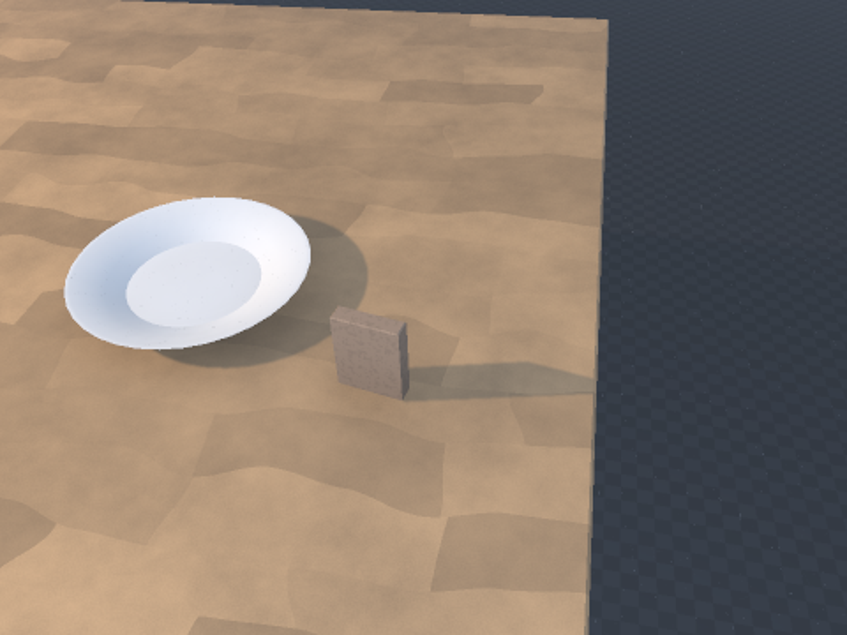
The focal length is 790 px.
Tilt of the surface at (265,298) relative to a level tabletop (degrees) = 24
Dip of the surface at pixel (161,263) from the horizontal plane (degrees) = 1
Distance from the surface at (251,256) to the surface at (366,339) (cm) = 16.1
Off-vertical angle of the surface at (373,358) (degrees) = 0
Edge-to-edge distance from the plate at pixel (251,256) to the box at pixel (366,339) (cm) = 5.7
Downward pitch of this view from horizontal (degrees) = 42
